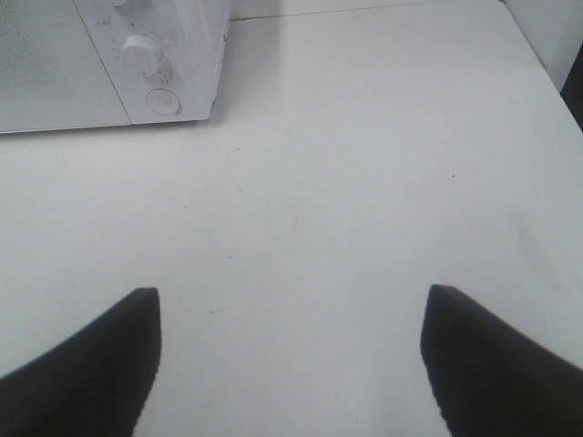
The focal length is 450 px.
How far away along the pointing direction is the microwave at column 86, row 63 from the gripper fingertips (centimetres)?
Approx. 39.1 cm
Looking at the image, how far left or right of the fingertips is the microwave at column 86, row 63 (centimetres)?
Left by 20.1 cm
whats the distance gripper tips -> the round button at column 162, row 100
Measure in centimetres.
Approx. 43.3 cm
